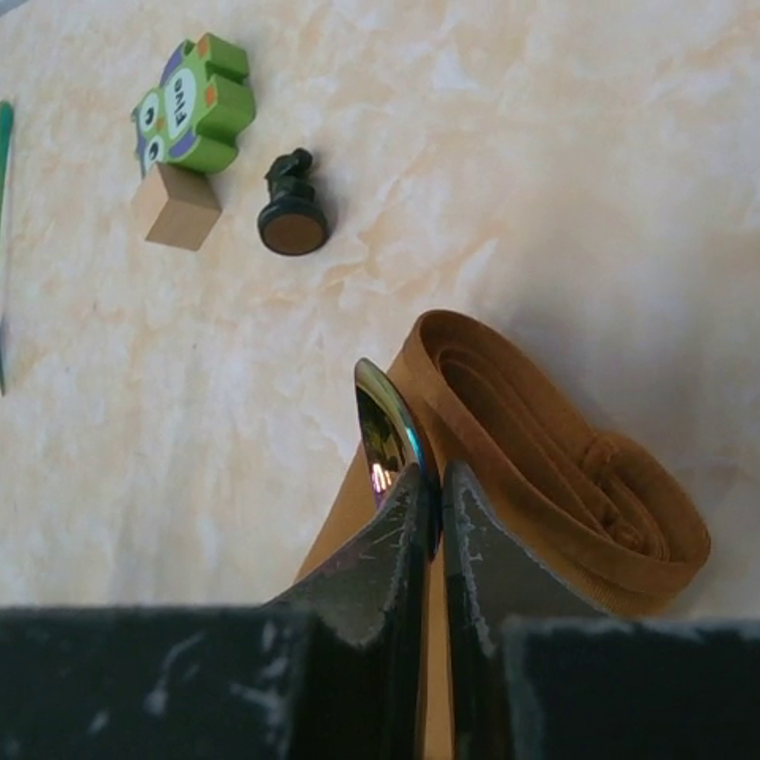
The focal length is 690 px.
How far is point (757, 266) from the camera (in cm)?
15.6
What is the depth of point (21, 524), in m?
0.428
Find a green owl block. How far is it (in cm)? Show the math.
Position in the image: (193, 114)
Edges: (191, 43), (194, 170)
Apparent span = sqrt((194 - 191)**2 + (170 - 43)**2) = 127 px
True span ~ 5.4 cm
Depth = focal length * true span / apparent span = 690 * 5.4 / 127 = 29.3 cm
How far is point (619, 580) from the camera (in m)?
0.147
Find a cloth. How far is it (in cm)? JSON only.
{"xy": [589, 502], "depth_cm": 16.1}
